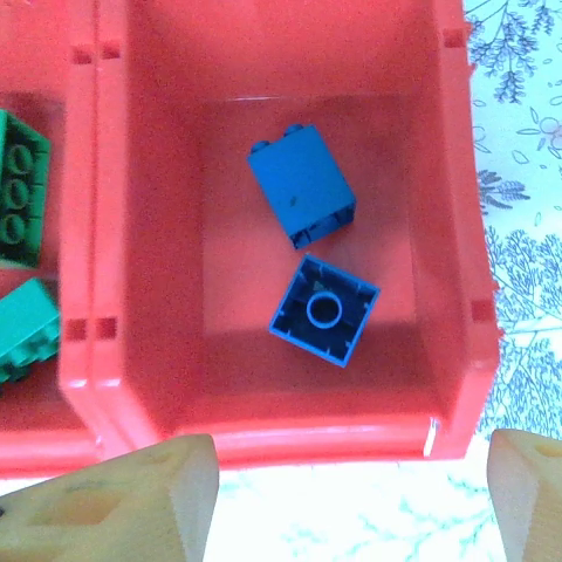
Q: 20mm of clearance, enough for the blue block at <309, 193>?
A: no
Q: how long is the blue block at <309, 193> actually, not in the image
Answer in millimeters.
A: I make the blue block at <309, 193> about 46mm.
Q: Now find how far the green block at <9, 155> is from the green lego at <14, 334>. Answer in millimeters.
A: That's roughly 78mm.
